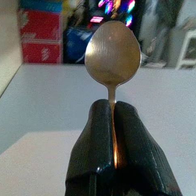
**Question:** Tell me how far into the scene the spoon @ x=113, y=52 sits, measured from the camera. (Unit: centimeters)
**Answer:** 12.9 cm

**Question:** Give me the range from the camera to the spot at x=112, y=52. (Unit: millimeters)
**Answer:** 129 mm

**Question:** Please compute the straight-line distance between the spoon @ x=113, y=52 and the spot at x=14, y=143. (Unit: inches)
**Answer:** 9.3 in

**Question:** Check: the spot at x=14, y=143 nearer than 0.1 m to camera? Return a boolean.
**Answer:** false

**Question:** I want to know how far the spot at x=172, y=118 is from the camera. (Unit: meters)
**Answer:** 0.406 m

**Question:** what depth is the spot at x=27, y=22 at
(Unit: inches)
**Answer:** 24.5 in

